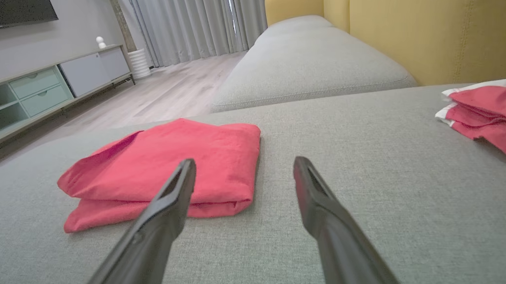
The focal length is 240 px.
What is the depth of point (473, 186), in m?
0.199
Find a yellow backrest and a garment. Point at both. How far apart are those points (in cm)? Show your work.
Yellow backrest: pixel (451, 9), depth ≈ 46.6 cm
Garment: pixel (117, 178), depth ≈ 26.2 cm
Difference across the image ≈ 63.9 cm
Depth difference = 46.6 - 26.2 = 20.4 cm
Total distance = √(difference across the image² + depth difference²) = √(63.9² + 20.4²) = 67.1 cm
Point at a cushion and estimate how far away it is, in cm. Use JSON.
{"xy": [307, 62], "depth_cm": 72.1}
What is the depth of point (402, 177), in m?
0.224
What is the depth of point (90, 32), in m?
2.789
